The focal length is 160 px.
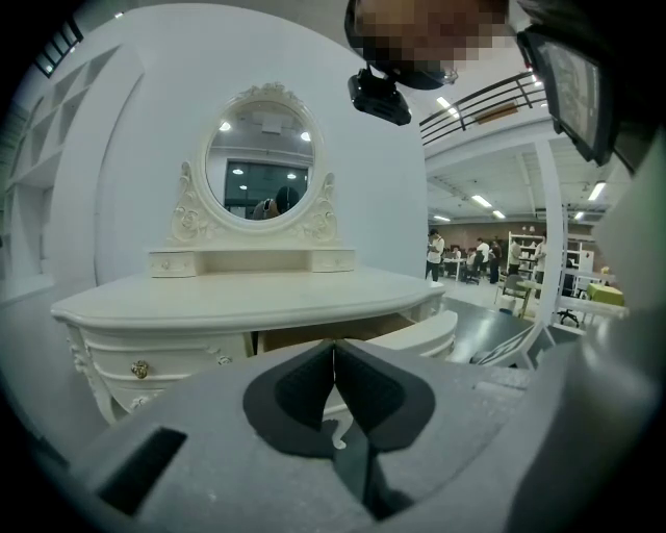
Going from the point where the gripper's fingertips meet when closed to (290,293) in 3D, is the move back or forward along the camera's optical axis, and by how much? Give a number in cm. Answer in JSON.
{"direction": "forward", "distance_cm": 20.4}

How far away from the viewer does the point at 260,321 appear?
0.695ft

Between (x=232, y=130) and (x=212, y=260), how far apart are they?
0.555 metres

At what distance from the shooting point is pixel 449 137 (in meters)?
1.990

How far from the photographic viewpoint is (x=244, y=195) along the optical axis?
551 millimetres

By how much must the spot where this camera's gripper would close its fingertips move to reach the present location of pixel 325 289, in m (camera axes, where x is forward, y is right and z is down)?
(0.233, -0.025, 0.005)

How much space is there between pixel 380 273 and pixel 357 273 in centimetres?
8.4

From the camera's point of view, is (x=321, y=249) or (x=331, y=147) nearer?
(x=321, y=249)

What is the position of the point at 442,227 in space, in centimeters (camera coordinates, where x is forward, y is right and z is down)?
(469.4, 378.0, -124.1)

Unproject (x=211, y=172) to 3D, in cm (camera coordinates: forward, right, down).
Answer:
(47.7, -47.7, -36.0)

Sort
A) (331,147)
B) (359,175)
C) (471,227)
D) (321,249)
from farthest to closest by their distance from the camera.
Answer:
(471,227)
(359,175)
(331,147)
(321,249)

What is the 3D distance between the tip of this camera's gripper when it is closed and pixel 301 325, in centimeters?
14.7

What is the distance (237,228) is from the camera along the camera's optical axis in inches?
20.40

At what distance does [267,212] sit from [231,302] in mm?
451

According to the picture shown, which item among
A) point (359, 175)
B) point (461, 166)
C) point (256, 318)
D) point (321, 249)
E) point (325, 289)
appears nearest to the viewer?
point (256, 318)

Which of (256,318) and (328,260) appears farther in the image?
(328,260)

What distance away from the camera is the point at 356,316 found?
0.264 meters

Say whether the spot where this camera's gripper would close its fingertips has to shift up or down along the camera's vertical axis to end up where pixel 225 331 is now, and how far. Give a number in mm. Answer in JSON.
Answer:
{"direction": "down", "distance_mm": 48}

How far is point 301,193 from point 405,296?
0.573 meters

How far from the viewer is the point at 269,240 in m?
0.569

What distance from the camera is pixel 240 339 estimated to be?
0.715 ft

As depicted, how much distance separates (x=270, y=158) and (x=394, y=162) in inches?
27.33

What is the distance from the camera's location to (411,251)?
2.999 feet

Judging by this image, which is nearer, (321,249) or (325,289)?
(325,289)

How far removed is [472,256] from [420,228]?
4785 millimetres

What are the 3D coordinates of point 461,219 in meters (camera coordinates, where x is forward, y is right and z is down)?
(4.163, 4.173, -1.442)

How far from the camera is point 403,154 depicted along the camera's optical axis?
0.829 metres
